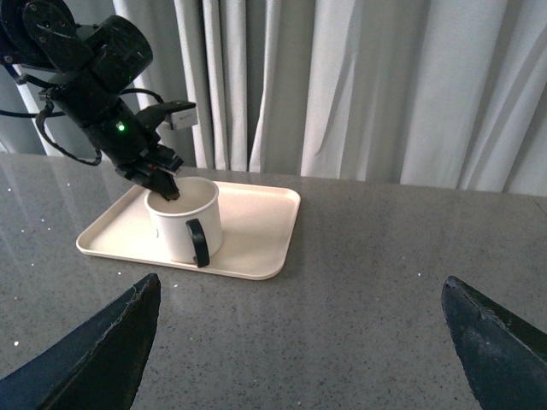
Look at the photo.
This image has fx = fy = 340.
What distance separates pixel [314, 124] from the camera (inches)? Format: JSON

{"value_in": 23.5}

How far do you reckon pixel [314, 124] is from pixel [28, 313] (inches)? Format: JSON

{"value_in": 19.4}

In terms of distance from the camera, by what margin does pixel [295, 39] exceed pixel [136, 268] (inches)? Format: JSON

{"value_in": 3.6}

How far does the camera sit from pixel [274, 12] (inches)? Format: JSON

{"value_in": 19.9}

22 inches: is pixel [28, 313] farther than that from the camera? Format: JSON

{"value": false}

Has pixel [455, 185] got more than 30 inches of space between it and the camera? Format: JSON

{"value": false}

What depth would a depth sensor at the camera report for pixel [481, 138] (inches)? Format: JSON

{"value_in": 21.8}

